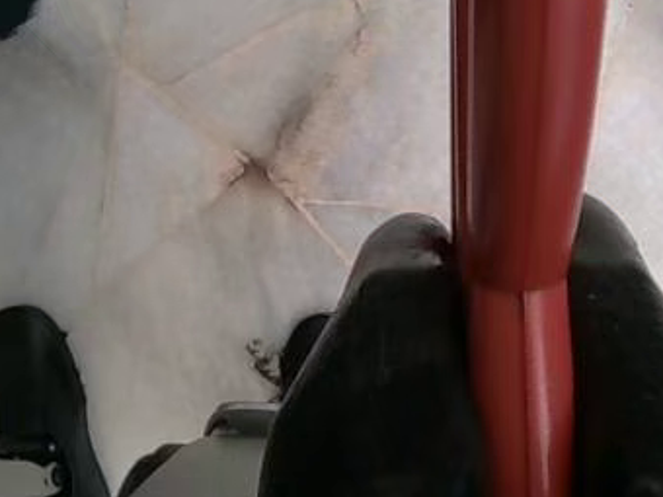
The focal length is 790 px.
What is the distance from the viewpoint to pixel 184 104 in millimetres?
647

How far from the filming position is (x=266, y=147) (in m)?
0.645

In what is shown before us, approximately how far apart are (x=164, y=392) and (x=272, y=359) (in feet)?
0.300

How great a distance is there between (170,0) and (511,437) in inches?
25.20

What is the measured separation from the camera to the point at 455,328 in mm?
67

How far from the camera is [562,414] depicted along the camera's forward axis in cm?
6.2

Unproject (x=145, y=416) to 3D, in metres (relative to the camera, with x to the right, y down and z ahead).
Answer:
(-0.151, 0.136, 0.653)

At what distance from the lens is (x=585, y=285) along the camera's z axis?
0.226 feet

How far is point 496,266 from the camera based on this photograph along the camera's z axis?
63 mm

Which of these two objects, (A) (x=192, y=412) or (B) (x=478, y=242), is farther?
(A) (x=192, y=412)

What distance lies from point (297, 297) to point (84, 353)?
179 mm

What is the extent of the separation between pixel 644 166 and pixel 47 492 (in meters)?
0.532

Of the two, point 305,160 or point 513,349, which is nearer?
point 513,349

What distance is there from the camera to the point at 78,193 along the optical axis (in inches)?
25.63

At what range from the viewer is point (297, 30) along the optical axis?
64.2 cm

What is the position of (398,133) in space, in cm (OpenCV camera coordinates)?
(5.5, -9.4, 64.1)

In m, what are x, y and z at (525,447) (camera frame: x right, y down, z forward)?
(0.015, 0.015, 0.061)

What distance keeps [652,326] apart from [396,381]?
0.87 inches

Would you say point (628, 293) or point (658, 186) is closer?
point (628, 293)

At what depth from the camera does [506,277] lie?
0.064 metres
